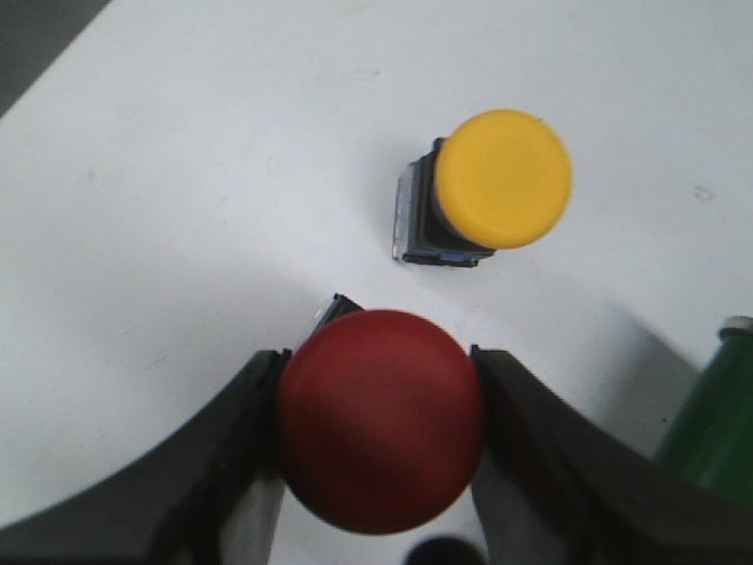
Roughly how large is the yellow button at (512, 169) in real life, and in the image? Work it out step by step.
Real span: about 3.7 cm
Edge pixels: (454, 227), (551, 131)
Span in the image = sqrt((551 - 454)^2 + (227 - 131)^2) = 136 px
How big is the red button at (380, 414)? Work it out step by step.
Real span: about 3.8 cm
Edge pixels: (380, 311), (380, 532)
Span in the image = 532 - 311 = 221 px
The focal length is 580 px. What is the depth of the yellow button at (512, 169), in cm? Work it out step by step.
Distance from the camera = focal length * real span / span in the image = 580 * 3.7 / 136 = 15.8 cm
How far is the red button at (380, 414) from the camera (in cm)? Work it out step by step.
Distance from the camera = focal length * real span / span in the image = 580 * 3.8 / 221 = 10.0 cm
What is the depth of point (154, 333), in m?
0.204
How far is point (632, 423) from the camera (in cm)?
23.4
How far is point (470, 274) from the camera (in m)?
0.228
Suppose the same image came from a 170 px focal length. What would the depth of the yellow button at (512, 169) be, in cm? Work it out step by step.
Distance from the camera = focal length * real span / span in the image = 170 * 3.7 / 136 = 4.6 cm
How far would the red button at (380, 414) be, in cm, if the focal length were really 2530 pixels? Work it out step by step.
Distance from the camera = focal length * real span / span in the image = 2530 * 3.8 / 221 = 43.5 cm
